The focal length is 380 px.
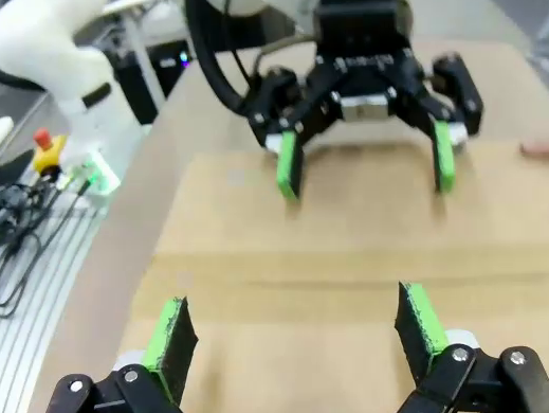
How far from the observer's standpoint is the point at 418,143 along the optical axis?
25.5 centimetres

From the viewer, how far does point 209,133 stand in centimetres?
49.4

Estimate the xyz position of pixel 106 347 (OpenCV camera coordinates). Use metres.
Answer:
(-0.151, 0.126, 0.307)

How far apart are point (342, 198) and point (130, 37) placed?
5.599 feet

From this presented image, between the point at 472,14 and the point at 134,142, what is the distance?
278.5cm

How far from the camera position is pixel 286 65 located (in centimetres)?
58.7

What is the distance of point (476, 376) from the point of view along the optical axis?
8.5cm

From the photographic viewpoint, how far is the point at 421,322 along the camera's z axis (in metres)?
0.110

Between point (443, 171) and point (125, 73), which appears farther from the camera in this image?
point (125, 73)

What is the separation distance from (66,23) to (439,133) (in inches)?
20.91

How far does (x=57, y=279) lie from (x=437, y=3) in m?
3.120

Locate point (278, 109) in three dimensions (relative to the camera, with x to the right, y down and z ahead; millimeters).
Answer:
(3, -65, 252)

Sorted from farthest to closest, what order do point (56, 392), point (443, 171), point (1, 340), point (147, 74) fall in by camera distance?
point (147, 74) → point (1, 340) → point (443, 171) → point (56, 392)

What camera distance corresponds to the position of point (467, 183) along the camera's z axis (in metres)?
0.222

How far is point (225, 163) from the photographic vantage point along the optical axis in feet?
0.910

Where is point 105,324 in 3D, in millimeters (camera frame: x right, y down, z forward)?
(-158, 109, 324)

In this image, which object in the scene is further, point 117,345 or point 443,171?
point 117,345

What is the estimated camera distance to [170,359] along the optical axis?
11.3 cm

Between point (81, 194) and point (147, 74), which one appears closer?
point (81, 194)

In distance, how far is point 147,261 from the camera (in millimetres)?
368

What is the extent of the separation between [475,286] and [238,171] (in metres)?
0.171

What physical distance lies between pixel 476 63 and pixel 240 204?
486 millimetres

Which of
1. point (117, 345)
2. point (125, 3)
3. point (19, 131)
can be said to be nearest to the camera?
point (117, 345)
